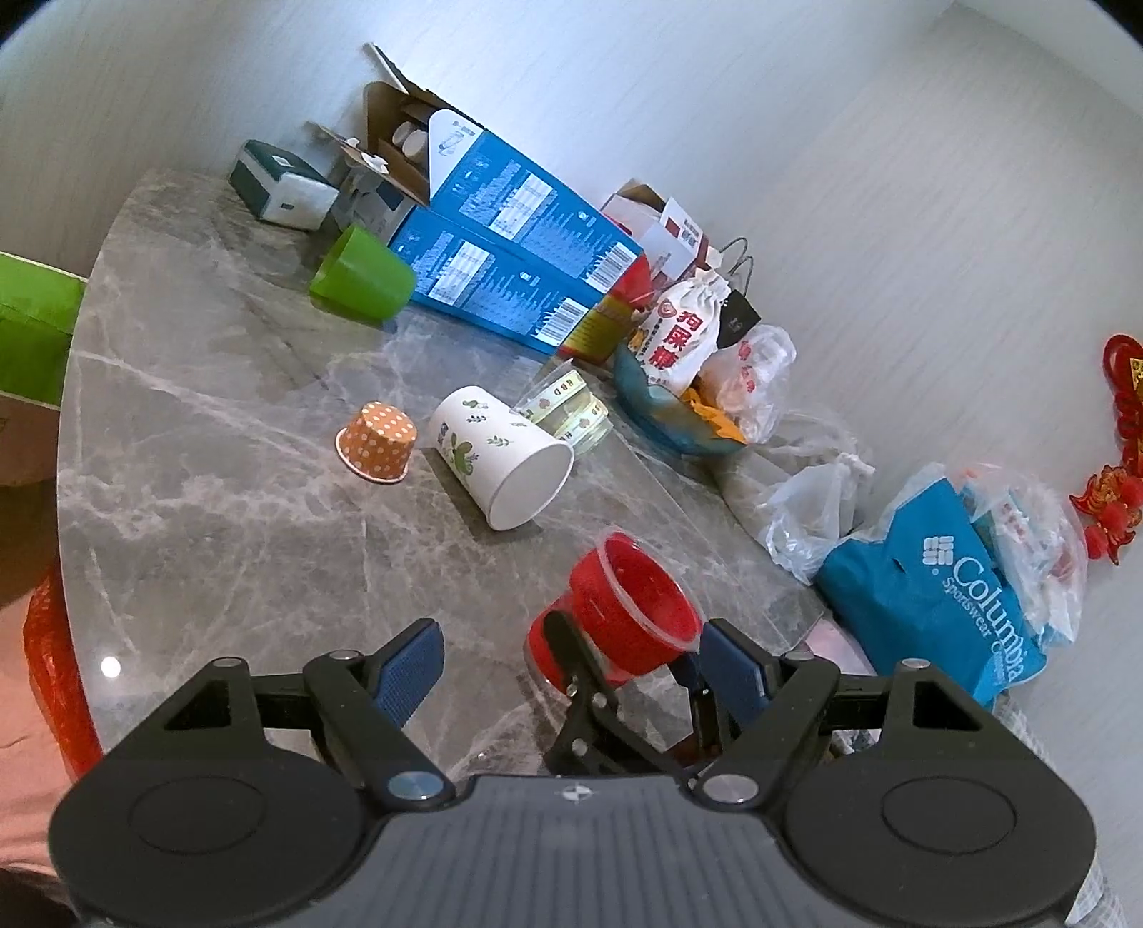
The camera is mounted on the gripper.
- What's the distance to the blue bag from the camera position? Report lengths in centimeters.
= 62.7
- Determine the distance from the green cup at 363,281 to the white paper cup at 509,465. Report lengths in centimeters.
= 24.2
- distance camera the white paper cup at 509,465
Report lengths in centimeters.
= 30.3
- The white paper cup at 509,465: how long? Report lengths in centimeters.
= 9.5
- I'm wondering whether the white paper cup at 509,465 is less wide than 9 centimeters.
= yes
